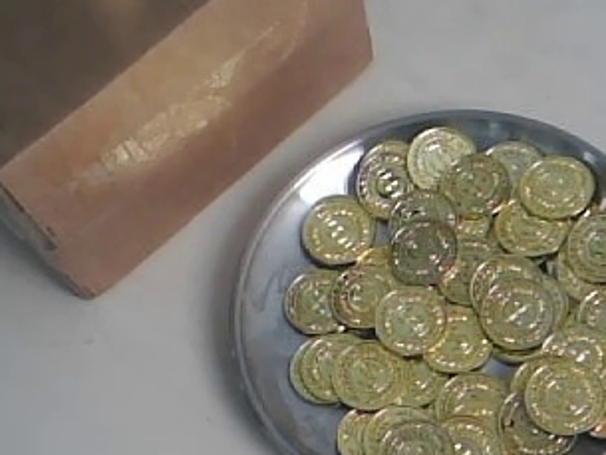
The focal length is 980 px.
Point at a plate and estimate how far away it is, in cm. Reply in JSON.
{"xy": [299, 426], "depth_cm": 43.4}
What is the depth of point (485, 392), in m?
0.428
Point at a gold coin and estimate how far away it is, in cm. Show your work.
Location: (338, 231)
Edge pixels: (311, 256), (361, 207)
Apparent size = √((361 − 311)² + (256 − 207)²) = 70 px
Real size ≈ 3.4 cm
Distance = focal length × real size / apparent size = 980 × 3.4 / 70 = 47.6 cm
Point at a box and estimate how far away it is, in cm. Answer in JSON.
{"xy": [104, 94], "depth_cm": 39.7}
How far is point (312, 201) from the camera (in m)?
0.477
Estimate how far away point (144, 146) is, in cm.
43.0
